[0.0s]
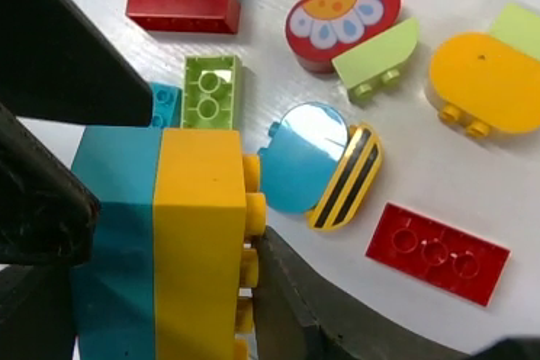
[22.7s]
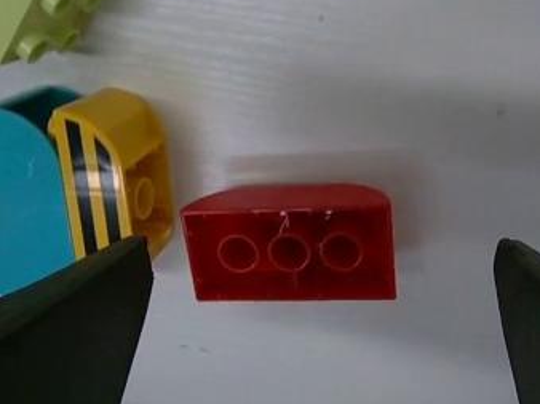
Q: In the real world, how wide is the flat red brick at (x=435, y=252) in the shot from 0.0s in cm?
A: 3.2 cm
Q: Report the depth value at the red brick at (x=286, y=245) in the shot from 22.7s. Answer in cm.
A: 19.1 cm
